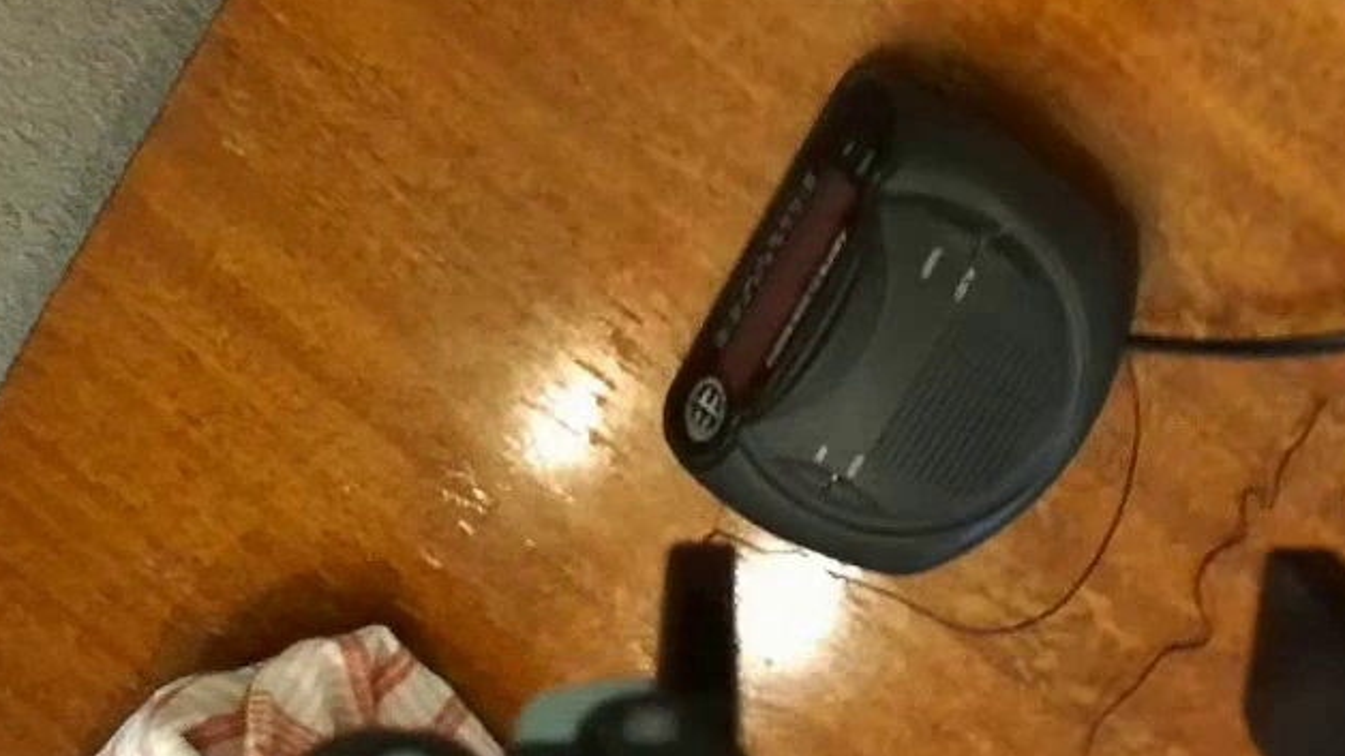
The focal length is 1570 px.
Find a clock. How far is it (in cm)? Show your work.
Location: (934, 341)
Edge pixels: (801, 546), (1031, 132)
Size in the image = √((1031 - 801)² + (546 - 132)²) = 474 px
Physical size ≈ 13.4 cm
Depth = focal length · physical size / size in the image = 1570 · 13.4 / 474 = 44.4 cm
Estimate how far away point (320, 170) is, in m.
0.493
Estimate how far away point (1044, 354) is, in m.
0.421
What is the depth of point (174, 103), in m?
0.495
